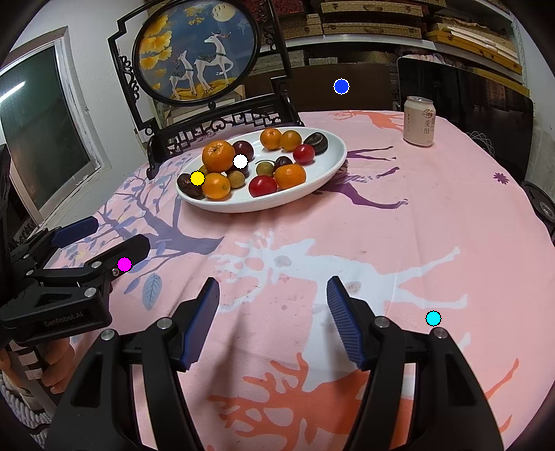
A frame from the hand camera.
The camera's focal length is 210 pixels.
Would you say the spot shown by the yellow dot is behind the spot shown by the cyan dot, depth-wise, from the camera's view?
yes
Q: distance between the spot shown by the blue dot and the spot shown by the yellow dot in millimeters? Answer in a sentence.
In the real scene, the spot shown by the blue dot and the spot shown by the yellow dot are separated by 1010 millimetres, point to point.
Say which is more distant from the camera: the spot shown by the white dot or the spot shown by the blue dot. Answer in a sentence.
Of the spot shown by the white dot and the spot shown by the blue dot, the one with the larger depth is the spot shown by the blue dot.
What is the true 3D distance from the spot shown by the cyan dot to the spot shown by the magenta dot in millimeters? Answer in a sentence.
The actual distance between the spot shown by the cyan dot and the spot shown by the magenta dot is close to 216 millimetres.
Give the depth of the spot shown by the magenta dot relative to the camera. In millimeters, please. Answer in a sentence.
In this image, the depth of the spot shown by the magenta dot is roughly 107 millimetres.
